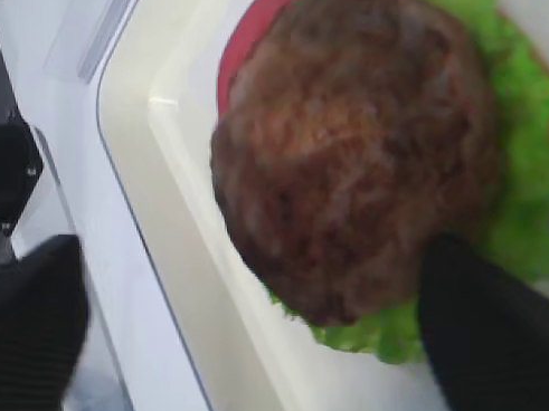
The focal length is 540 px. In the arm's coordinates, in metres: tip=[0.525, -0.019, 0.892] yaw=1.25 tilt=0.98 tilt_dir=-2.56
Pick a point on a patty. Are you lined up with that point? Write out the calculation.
Patty: pixel (356, 133)
Where the gripper would land if it went straight down: (337, 259)
Error right in the image ≈ 0.009 m
Error up in the image ≈ 0.031 m
Image right, in the arm's axes = (cos(yaw), sin(yaw)) = (cos(1.25), sin(1.25)) = (0.315, 0.949)
Image up, in the arm's axes = (-sin(yaw), cos(yaw)) = (-0.949, 0.315)
Move = error right * image right + error up * image up = 0.009 * (0.315, 0.949) + 0.031 * (-0.949, 0.315) = (-0.027, 0.018) m
Target = tip + move = (0.525, -0.019) + (-0.027, 0.018) = (0.498, -0.001) m
Length of the move = sqrt((-0.027)^2 + 0.018^2) = 0.032 m
Lined up (within 0.02 m)? 0.032 >= 0.02, so no
